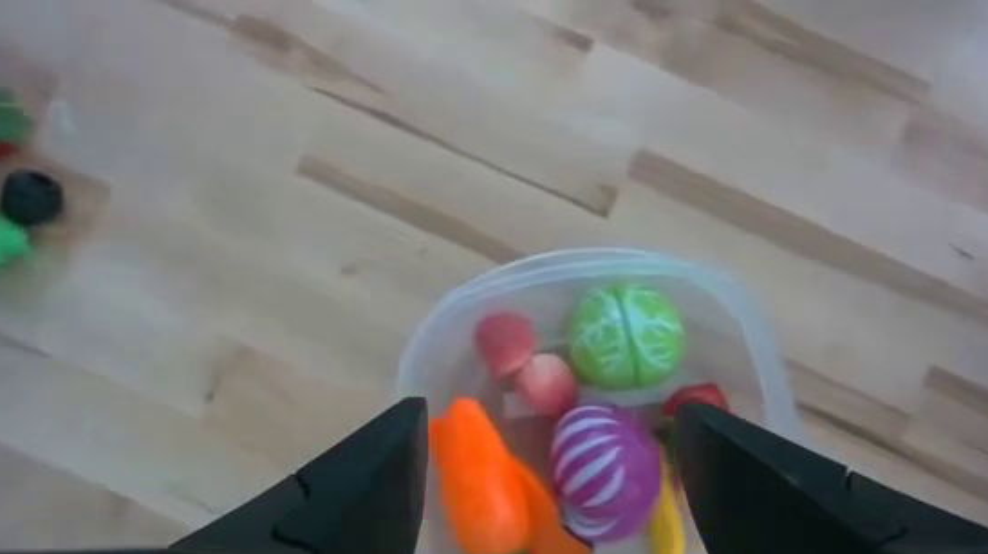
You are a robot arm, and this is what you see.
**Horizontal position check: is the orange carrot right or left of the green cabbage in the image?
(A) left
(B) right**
(A)

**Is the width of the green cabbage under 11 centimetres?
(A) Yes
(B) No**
(A)

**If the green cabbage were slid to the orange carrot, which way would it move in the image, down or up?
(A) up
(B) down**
(B)

